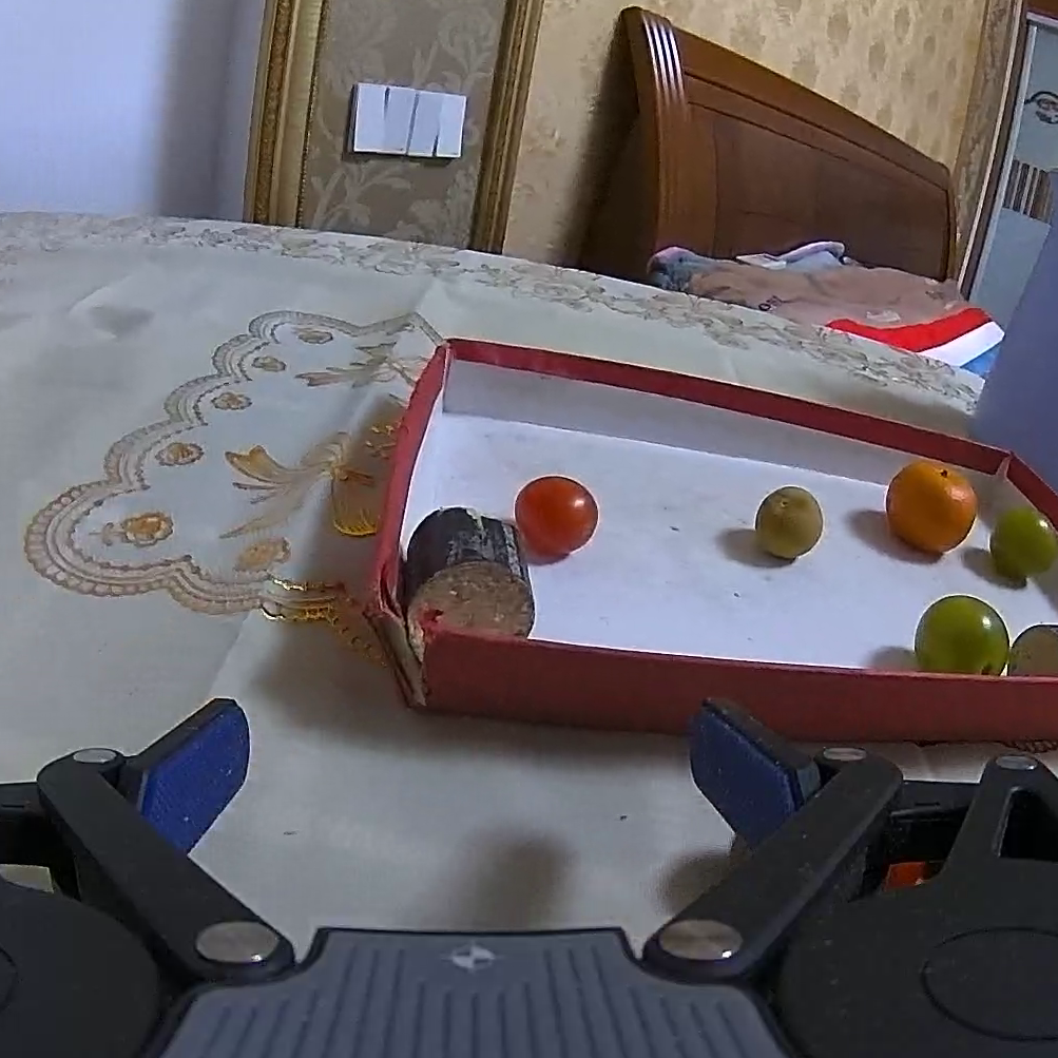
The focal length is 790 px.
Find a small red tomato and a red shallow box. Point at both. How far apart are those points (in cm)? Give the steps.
Small red tomato: at (551, 511), depth ≈ 25.8 cm
Red shallow box: at (668, 611), depth ≈ 25.0 cm
Offset across the image ≈ 5.0 cm
Depth offset = 25.8 − 25.0 = 0.8 cm
Distance = √(offset across the image² + depth offset²) = √(5.0² + 0.8²) = 5.1 cm
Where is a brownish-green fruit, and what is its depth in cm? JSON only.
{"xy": [791, 520], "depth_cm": 27.8}
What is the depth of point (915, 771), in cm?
19.7
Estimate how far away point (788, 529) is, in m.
0.279
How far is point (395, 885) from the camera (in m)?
0.151
